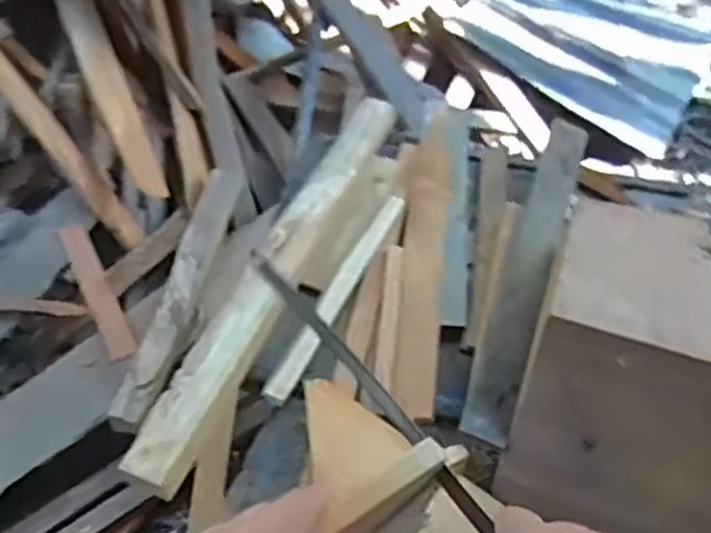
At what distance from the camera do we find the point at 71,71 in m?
1.56

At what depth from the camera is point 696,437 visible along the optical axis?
2.276 feet

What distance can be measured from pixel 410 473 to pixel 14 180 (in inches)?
54.56

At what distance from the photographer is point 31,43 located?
5.496 ft

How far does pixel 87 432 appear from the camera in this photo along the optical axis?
55.75 inches

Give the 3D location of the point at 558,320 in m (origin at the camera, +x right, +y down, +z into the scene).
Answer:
(0.198, 0.053, 0.719)

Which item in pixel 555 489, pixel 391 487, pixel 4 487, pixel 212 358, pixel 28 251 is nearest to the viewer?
pixel 391 487

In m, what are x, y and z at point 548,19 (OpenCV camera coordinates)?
(0.540, -0.682, 2.128)

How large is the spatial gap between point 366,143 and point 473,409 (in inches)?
17.28

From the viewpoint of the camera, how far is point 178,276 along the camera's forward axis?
1427 mm

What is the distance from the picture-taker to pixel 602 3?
2298mm

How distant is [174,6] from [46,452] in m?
0.97

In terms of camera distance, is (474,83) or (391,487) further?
(474,83)

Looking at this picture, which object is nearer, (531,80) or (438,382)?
(438,382)

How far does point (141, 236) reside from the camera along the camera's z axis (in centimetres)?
156.2

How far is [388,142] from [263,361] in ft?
1.27

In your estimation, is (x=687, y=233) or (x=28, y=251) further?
(x=28, y=251)

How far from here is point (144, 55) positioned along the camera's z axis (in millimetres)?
1726

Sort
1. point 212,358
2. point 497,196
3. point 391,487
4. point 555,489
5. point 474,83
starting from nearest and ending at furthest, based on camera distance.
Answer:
point 391,487 < point 555,489 < point 212,358 < point 497,196 < point 474,83

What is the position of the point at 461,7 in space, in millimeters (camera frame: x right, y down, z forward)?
(285, -675, 2033)

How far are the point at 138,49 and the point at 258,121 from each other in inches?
11.61

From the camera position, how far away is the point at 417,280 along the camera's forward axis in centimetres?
91.1

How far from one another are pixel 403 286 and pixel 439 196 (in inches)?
6.10
